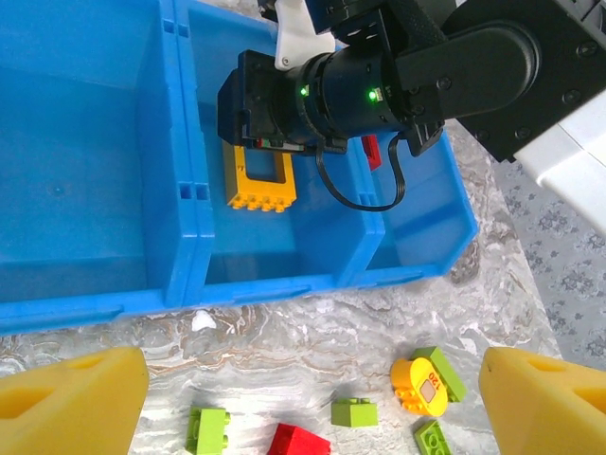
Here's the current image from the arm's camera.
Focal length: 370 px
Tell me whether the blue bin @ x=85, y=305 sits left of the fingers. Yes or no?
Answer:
Yes
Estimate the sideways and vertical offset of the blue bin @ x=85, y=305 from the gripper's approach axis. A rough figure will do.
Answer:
15 cm left, 8 cm down
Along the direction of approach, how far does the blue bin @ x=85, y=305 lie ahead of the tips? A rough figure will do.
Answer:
12 cm
